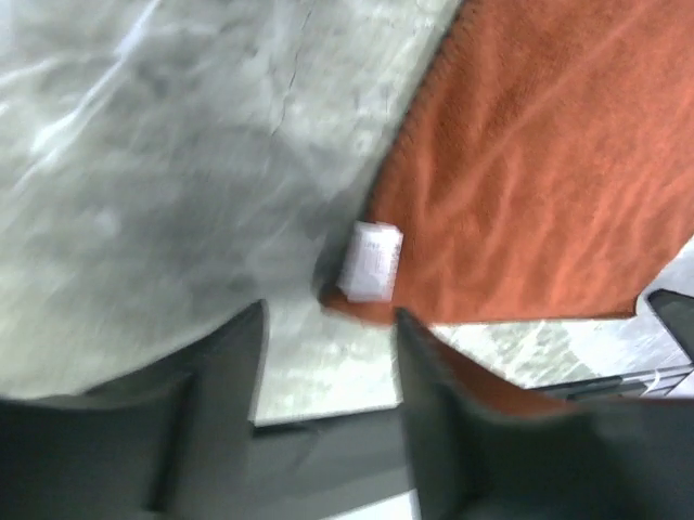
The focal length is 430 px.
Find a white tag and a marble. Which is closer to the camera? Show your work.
White tag: at (367, 281), depth ≈ 15.8 cm
Marble: at (193, 146), depth ≈ 11.2 cm
Comparison: 11.2 < 15.8
Answer: marble
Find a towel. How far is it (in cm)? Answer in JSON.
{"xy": [536, 181], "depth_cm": 18.2}
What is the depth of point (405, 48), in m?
0.121
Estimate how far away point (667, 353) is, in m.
0.512
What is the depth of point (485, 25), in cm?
12.6
